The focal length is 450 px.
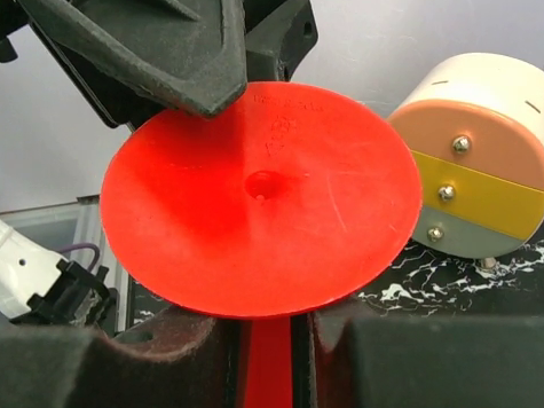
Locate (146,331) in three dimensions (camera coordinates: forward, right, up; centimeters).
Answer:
(7.6, -2.1, -2.1)

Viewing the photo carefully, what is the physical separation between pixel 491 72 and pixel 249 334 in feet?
1.882

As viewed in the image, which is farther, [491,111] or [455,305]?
[455,305]

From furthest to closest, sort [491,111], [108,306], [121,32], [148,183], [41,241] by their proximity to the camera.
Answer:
[41,241]
[108,306]
[491,111]
[121,32]
[148,183]

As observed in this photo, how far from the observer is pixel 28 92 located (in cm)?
65.2

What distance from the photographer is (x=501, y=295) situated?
0.605 metres

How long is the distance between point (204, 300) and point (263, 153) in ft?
0.137

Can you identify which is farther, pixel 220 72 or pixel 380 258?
pixel 220 72

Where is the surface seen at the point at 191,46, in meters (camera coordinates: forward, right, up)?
(0.122, -0.022, 0.042)

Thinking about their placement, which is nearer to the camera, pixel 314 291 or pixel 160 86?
pixel 314 291

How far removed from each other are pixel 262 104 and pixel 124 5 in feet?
0.181

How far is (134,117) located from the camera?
0.168 m

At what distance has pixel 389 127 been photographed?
0.380 feet

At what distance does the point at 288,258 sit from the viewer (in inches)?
3.76

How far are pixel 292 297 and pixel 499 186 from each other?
514mm

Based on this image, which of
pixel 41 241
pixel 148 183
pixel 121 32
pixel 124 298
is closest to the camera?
pixel 148 183

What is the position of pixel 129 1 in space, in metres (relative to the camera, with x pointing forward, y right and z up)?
(0.137, -0.043, 0.061)

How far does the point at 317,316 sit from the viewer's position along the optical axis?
0.085 m

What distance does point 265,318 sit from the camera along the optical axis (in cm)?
8.8

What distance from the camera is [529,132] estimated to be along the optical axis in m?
0.480

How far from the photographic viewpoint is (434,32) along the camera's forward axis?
686 mm

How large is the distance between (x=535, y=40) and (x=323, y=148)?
2.586 ft
